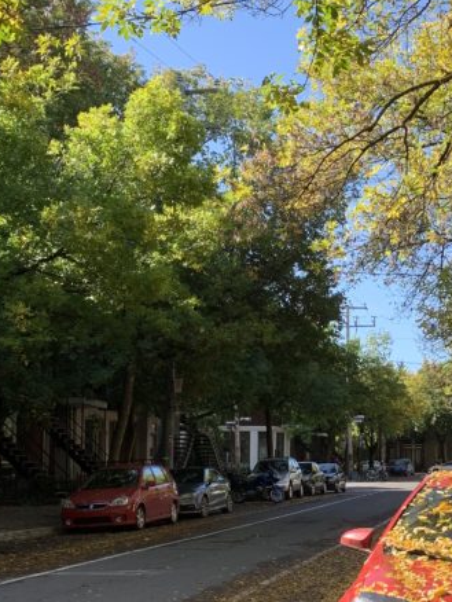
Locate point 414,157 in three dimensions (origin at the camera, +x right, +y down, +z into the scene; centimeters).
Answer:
(263, -197, 1346)

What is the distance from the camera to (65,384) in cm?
2582

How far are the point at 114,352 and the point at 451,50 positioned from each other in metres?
14.2

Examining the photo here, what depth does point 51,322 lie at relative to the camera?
20261mm

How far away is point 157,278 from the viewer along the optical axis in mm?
19657

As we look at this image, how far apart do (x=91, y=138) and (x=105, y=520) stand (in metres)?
8.46

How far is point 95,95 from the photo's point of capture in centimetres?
3228

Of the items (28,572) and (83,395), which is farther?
(83,395)

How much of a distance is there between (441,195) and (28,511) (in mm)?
15306

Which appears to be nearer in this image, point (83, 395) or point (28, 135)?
point (28, 135)

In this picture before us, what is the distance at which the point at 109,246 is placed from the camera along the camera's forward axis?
18.4 meters

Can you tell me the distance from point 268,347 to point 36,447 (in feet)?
30.3

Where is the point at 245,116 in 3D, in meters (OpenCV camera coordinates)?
(0.77, -6.52, 35.74)

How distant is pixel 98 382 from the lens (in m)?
26.4

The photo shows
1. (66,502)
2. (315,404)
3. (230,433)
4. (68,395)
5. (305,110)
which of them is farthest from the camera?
(230,433)

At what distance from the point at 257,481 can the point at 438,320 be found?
12.4 meters

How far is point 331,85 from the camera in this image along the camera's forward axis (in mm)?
13885

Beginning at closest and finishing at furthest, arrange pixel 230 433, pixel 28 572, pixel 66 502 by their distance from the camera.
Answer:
1. pixel 28 572
2. pixel 66 502
3. pixel 230 433

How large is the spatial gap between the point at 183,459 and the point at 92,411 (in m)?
8.74

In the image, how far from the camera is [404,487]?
175 feet

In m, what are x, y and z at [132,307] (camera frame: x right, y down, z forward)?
(-1.86, 0.17, 19.72)

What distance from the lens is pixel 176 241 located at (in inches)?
896

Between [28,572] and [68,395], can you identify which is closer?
[28,572]
